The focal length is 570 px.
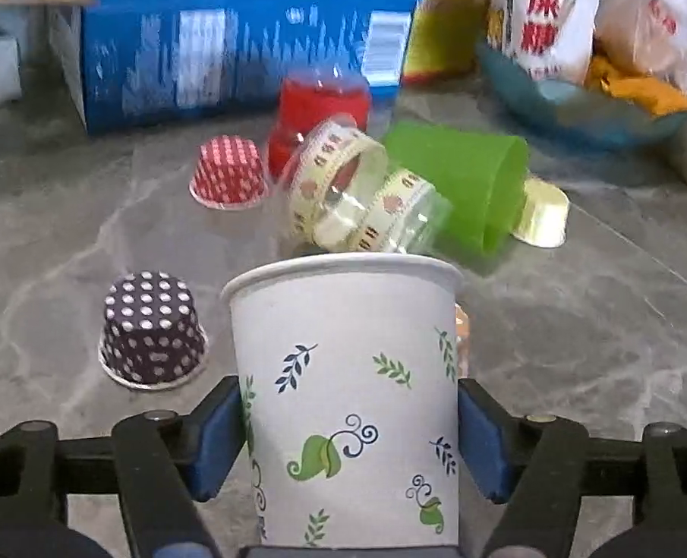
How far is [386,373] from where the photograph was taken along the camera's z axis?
122 mm

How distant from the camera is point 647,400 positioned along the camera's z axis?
0.837 feet

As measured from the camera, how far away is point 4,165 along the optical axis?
345 millimetres

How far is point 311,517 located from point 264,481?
0.050ft

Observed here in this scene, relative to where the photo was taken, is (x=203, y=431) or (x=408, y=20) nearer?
(x=203, y=431)

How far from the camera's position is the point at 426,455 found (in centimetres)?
12.3

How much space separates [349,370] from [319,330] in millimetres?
11

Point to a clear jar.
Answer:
(364, 201)

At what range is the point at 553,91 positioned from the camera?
0.444 metres

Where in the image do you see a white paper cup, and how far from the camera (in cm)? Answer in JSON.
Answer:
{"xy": [349, 398], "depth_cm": 12.0}

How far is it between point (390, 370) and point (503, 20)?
1.470ft

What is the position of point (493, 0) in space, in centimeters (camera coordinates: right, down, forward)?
(14.1, -26.2, 47.5)

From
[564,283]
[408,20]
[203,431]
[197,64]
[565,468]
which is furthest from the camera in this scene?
[408,20]

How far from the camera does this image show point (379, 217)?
27.0 cm

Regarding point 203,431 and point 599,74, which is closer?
point 203,431

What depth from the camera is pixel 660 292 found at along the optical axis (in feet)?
1.099

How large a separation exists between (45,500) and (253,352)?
0.067 metres

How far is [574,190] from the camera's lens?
43.7 cm

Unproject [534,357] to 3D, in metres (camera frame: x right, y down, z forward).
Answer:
(0.095, 0.040, 0.272)
